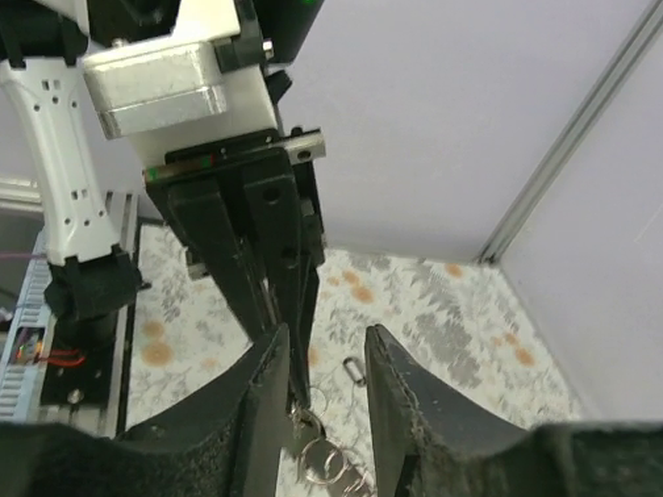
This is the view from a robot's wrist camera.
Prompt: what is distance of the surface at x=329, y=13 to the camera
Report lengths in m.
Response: Approx. 0.729 m.

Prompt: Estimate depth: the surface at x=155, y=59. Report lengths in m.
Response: Approx. 0.160 m.

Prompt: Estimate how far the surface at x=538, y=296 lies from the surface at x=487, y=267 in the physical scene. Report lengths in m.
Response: Approx. 0.116 m.

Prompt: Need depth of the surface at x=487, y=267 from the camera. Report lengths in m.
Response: Approx. 1.054 m.

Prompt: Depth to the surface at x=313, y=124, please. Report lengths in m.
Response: Approx. 0.840 m.

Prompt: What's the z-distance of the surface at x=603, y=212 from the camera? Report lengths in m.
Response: Approx. 0.875 m.

